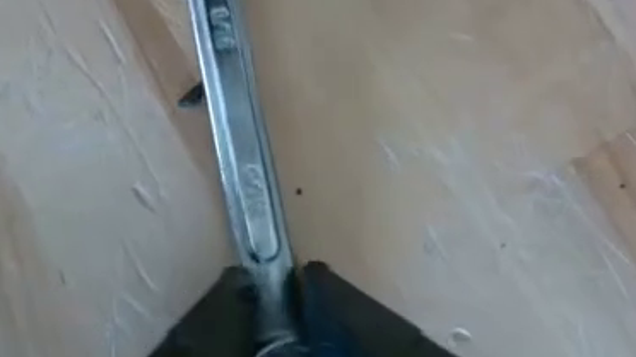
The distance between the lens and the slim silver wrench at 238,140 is 90 millimetres.
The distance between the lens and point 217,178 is 89 millimetres.
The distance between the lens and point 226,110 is 90 millimetres.
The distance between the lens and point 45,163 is 84 millimetres.
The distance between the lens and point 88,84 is 87 millimetres.
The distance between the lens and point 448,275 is 98 millimetres.
